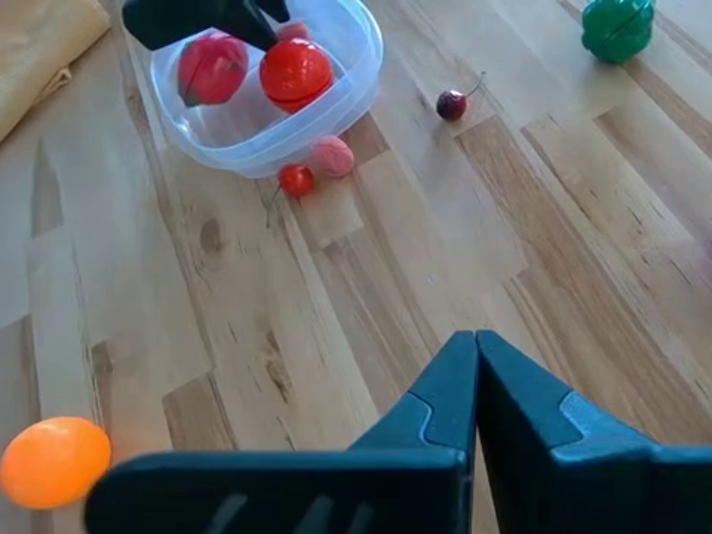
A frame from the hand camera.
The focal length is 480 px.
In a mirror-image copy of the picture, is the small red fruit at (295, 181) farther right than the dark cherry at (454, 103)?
yes
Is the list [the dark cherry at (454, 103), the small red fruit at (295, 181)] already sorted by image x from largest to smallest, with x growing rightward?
yes
